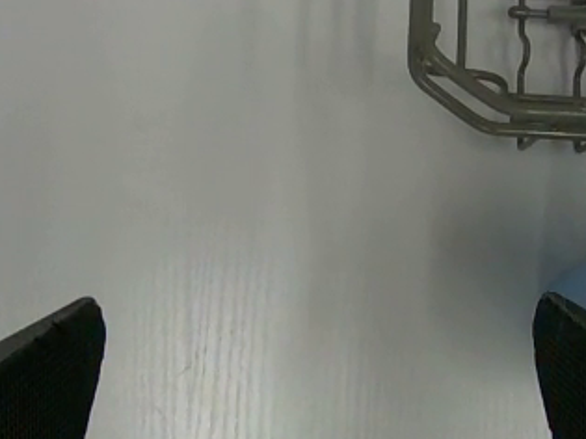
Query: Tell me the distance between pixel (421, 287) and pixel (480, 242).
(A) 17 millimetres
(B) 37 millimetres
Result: B
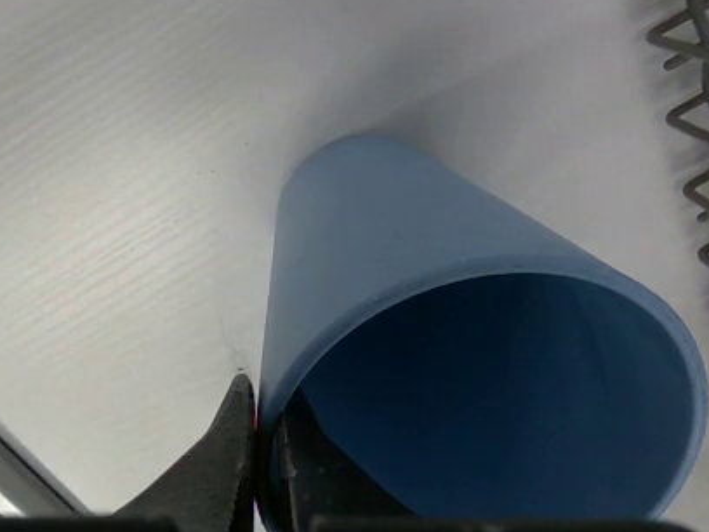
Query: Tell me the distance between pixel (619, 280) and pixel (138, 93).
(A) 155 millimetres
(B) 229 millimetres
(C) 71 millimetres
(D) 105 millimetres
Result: A
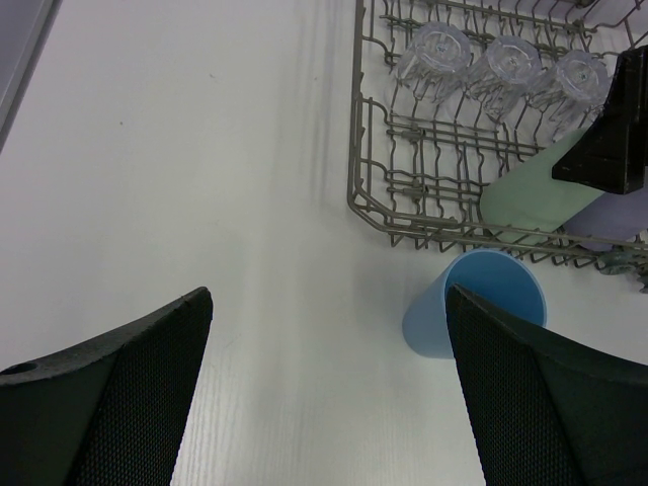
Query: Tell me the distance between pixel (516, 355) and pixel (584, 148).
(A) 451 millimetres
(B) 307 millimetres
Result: B
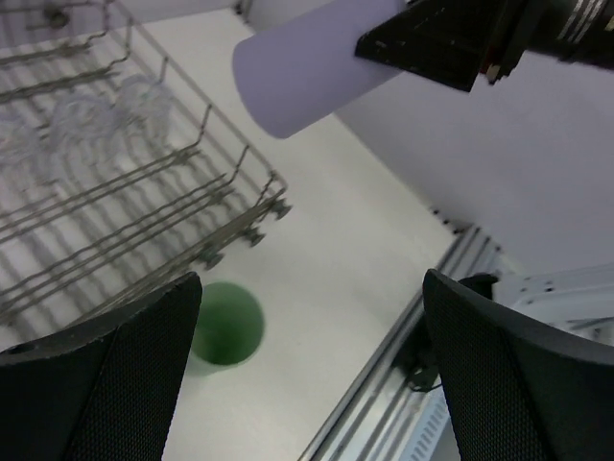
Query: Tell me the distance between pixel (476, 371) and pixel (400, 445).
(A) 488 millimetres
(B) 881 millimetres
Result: A
